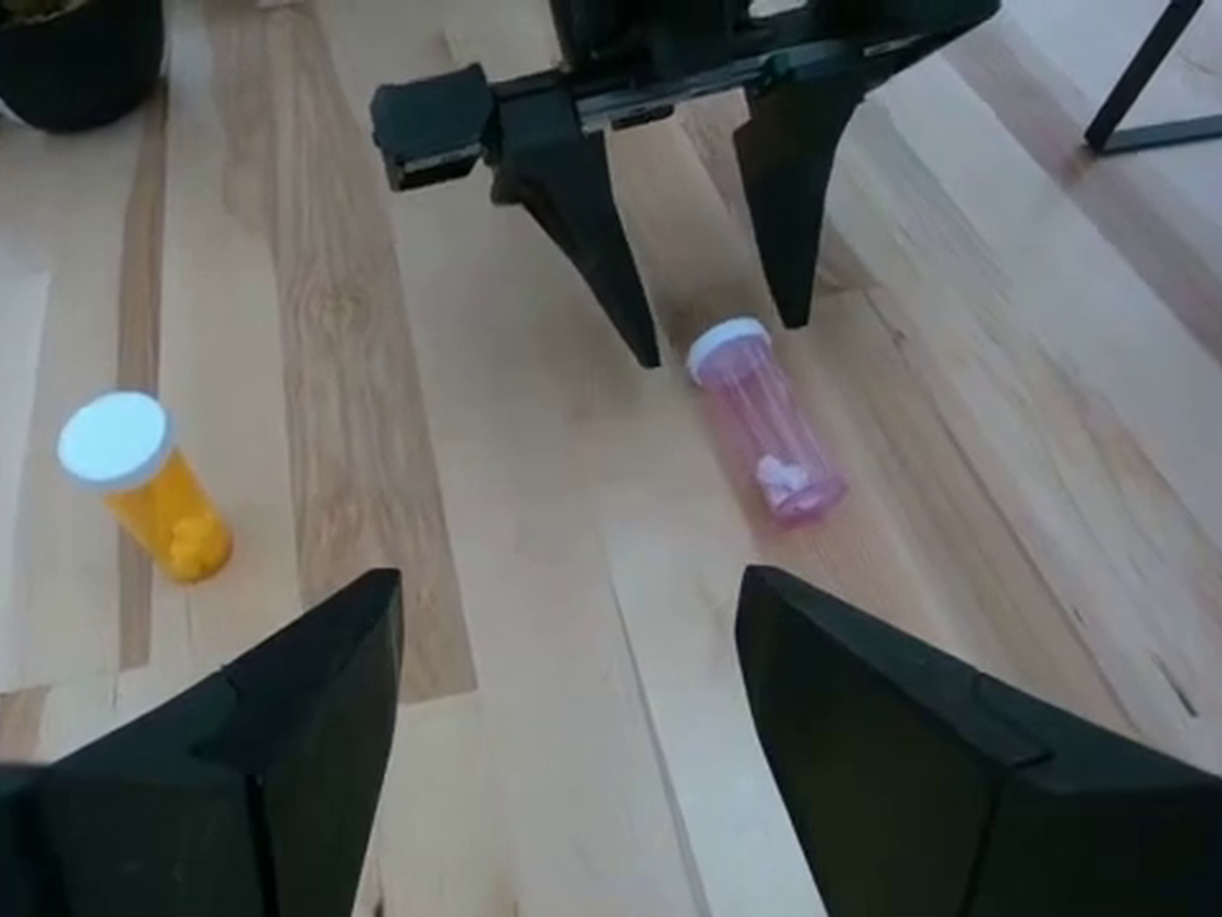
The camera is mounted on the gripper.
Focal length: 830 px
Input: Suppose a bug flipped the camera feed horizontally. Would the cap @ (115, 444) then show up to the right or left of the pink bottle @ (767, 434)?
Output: right
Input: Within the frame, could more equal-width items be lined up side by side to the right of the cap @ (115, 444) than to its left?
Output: yes
